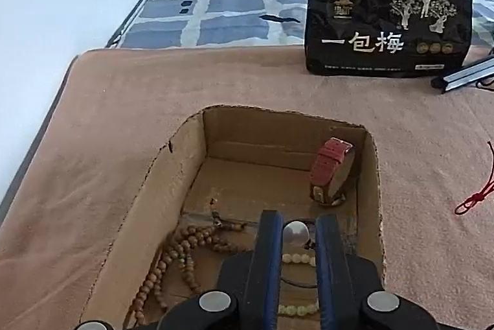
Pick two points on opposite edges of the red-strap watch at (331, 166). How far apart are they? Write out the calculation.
Real size ~ 5.9 cm
Edges: (320, 204), (341, 139)
Apparent size = sqrt((341 - 320)**2 + (204 - 139)**2) = 68 px
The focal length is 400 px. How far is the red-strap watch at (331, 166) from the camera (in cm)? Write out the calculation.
Depth = focal length * real size / apparent size = 400 * 5.9 / 68 = 34.7 cm
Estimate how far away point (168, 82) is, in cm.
52.5
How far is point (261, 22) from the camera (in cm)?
72.3
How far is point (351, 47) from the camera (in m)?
0.53
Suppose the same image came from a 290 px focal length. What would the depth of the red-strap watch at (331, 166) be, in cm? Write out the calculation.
Depth = focal length * real size / apparent size = 290 * 5.9 / 68 = 25.2 cm
